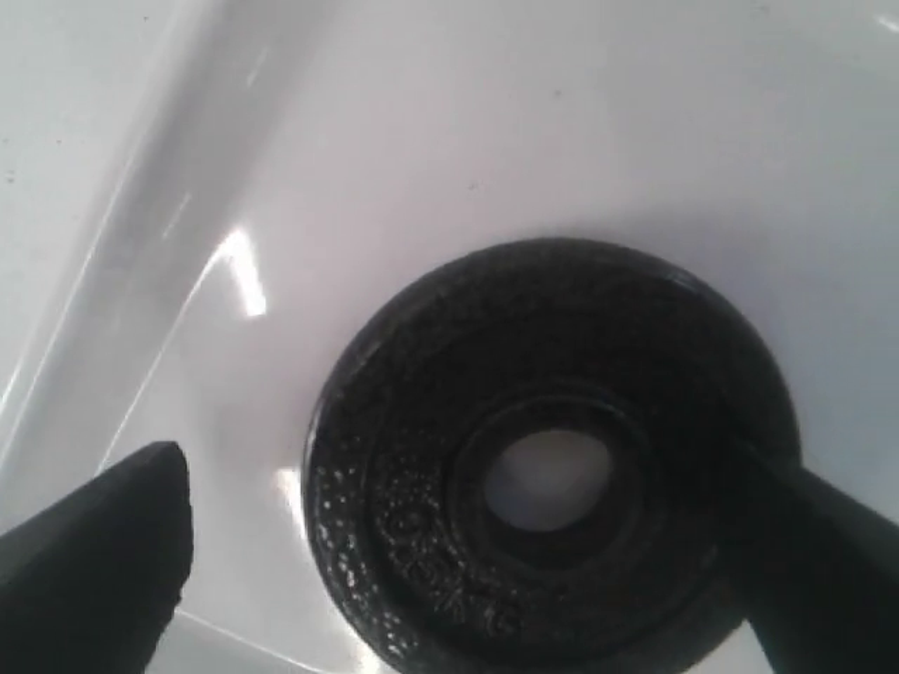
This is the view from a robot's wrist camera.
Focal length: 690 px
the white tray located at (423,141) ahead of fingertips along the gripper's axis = 3.8 cm
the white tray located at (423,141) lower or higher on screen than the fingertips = higher
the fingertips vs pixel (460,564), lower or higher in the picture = higher
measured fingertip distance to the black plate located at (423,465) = 1.0 cm
